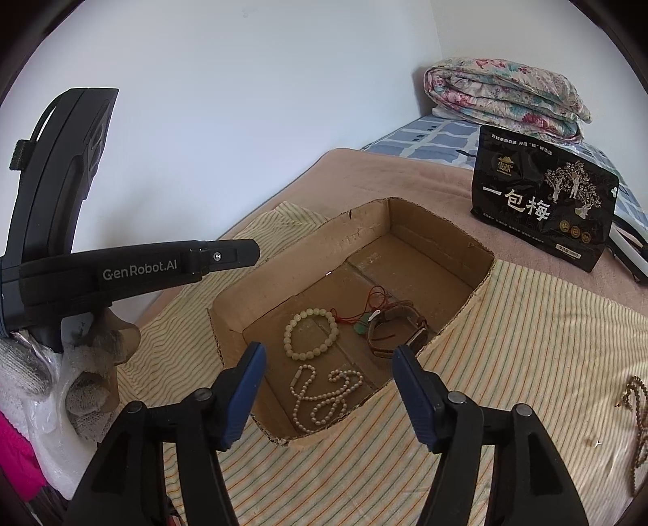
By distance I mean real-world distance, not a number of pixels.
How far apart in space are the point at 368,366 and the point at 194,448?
0.194 m

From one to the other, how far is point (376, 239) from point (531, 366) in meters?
0.254

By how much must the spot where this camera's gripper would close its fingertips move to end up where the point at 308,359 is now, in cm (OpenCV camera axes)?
(-1.8, 4.1, 11.2)

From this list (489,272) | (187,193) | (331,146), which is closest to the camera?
(489,272)

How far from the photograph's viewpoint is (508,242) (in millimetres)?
288

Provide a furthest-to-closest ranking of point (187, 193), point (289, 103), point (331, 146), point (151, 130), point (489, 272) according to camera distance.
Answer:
point (331, 146) → point (289, 103) → point (187, 193) → point (151, 130) → point (489, 272)

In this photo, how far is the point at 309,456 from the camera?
182mm

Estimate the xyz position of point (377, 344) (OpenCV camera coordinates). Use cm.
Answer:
(5.1, 6.3, 23.7)

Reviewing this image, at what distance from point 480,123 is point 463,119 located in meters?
0.081

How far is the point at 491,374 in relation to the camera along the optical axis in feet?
0.609

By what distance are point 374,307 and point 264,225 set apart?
0.276 m

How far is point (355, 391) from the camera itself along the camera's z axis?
0.208 m

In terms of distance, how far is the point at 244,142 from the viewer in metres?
0.425

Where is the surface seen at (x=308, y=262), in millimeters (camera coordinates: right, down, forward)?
(-21, -22, 294)

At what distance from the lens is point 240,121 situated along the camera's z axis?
1.299 feet

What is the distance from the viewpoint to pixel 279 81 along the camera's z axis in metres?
0.405

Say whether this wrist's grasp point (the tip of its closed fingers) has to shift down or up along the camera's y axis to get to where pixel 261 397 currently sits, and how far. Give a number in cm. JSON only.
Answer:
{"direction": "down", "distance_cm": 6.6}

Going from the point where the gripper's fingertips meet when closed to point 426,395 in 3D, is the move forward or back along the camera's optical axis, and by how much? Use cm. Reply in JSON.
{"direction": "back", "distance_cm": 5.3}

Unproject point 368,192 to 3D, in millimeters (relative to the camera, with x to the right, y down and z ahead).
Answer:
(80, -167, 444)

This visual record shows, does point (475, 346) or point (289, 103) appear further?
point (289, 103)

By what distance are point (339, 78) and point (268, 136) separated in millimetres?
298

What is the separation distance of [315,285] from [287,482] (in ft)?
0.739

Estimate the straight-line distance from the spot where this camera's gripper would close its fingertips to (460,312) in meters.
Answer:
0.117

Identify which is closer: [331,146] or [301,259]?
[301,259]

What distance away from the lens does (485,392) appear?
6.98 inches

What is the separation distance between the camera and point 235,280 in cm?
35.5

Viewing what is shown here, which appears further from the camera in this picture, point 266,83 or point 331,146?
point 331,146
